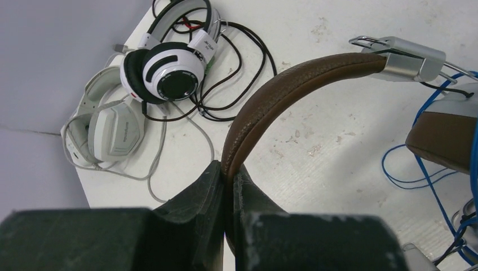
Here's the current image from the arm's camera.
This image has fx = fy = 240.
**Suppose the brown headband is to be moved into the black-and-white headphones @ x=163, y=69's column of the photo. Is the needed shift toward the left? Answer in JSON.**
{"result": "yes"}

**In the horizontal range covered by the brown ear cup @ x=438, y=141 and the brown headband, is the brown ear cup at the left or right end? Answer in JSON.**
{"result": "right"}

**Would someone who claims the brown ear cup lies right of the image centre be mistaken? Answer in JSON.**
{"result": "no"}

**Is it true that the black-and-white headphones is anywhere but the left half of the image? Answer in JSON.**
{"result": "no"}

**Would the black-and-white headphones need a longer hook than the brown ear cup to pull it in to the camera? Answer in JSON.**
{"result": "yes"}

